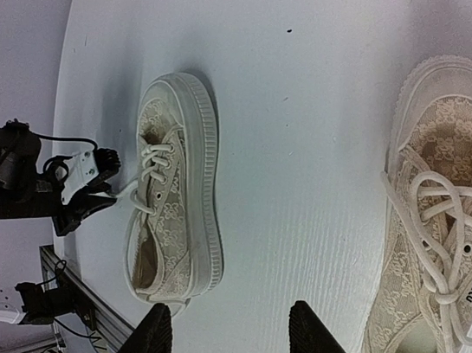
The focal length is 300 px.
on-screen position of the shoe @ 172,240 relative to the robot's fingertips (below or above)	above
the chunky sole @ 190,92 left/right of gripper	left
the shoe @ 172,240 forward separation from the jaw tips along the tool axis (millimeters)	151
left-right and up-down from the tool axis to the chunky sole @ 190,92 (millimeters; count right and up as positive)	(-43, 21)
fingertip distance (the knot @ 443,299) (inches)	4.7
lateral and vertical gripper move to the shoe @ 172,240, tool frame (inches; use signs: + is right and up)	(-2.2, -3.9)
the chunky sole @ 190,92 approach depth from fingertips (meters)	0.238
